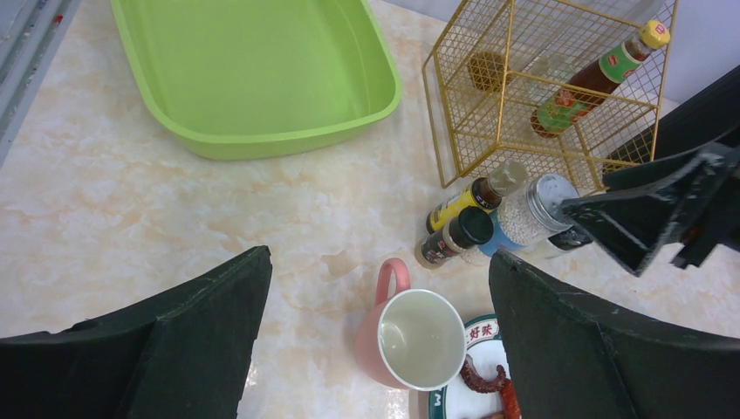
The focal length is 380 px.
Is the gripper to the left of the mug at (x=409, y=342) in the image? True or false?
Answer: True
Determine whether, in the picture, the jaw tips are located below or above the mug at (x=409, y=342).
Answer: Above
